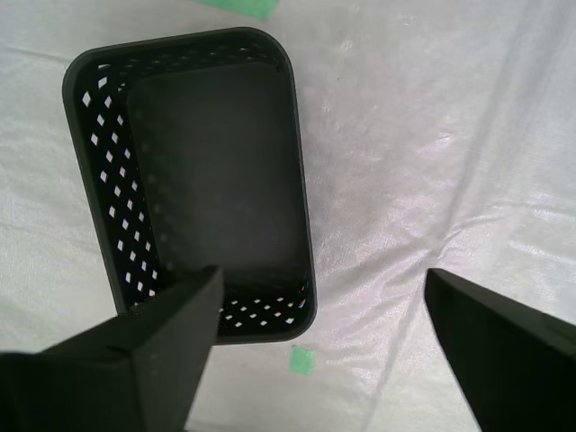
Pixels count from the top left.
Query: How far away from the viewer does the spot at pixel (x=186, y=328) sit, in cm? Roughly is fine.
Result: 8 centimetres
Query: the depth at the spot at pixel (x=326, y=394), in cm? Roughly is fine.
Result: 31 centimetres
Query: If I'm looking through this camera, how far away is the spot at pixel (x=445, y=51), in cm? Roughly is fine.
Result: 23 centimetres
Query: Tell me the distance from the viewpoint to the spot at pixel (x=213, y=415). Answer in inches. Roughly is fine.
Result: 13 inches
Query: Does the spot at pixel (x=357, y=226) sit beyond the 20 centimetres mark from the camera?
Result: Yes
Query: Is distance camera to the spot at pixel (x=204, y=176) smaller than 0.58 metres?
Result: Yes
